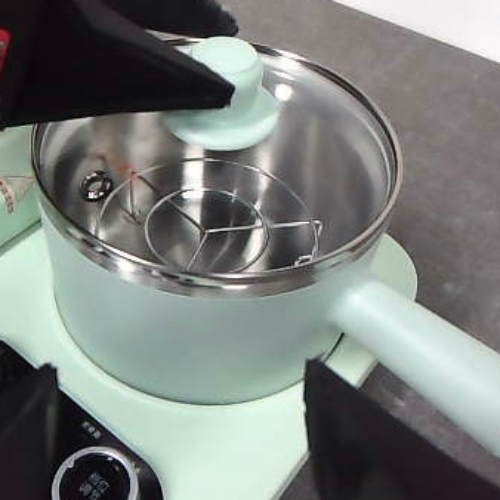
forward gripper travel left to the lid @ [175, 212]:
21 centimetres.
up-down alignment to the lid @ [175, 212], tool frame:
Down by 4 centimetres.
